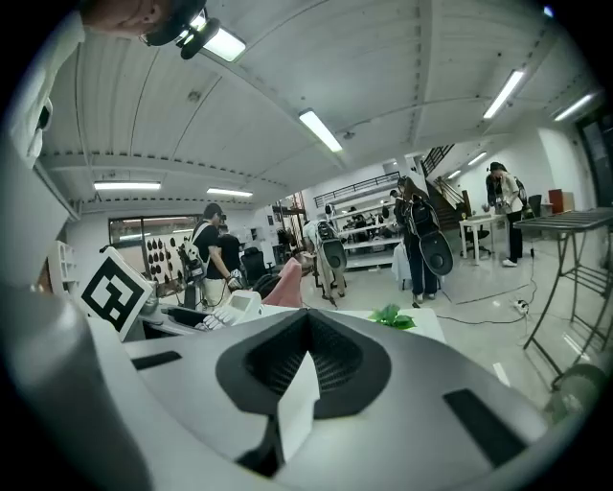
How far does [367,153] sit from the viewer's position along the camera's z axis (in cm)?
338.2

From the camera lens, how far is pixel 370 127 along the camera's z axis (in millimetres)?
2266

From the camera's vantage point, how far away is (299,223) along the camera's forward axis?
5.854 m

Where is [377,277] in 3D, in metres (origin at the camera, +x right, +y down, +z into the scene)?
(1.395, 0.756, 2.715)

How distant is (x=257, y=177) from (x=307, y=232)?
2387 millimetres

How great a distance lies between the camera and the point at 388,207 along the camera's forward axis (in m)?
2.927

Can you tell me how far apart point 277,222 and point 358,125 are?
13.541 feet

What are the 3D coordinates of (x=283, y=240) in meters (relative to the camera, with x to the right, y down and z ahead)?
(-0.954, -0.005, 5.454)

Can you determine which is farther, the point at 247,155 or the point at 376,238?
the point at 376,238

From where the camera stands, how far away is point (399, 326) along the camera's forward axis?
25.2cm

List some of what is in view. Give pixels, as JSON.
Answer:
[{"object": "calculator", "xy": [228, 309]}]

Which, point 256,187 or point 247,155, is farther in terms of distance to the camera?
point 256,187

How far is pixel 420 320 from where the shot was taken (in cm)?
30.8

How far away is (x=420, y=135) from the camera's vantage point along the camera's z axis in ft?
8.224

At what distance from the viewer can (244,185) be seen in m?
3.636

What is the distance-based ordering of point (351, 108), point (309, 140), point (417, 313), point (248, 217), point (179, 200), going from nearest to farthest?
point (417, 313) < point (351, 108) < point (309, 140) < point (179, 200) < point (248, 217)

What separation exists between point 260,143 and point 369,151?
8.932ft

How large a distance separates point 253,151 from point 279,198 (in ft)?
7.871
